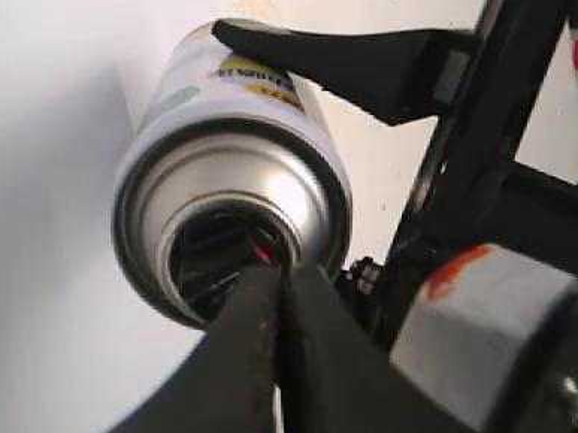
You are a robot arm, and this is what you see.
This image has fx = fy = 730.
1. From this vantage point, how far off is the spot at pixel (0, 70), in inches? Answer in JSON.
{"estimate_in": 9.8}
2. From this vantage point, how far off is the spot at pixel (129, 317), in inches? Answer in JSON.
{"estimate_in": 12.2}
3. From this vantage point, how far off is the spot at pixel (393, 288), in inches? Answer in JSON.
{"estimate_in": 8.1}
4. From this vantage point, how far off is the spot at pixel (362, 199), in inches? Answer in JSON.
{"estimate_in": 17.6}
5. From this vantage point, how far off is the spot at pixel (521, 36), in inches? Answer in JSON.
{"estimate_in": 7.7}
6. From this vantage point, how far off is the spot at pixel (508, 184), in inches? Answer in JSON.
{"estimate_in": 8.0}
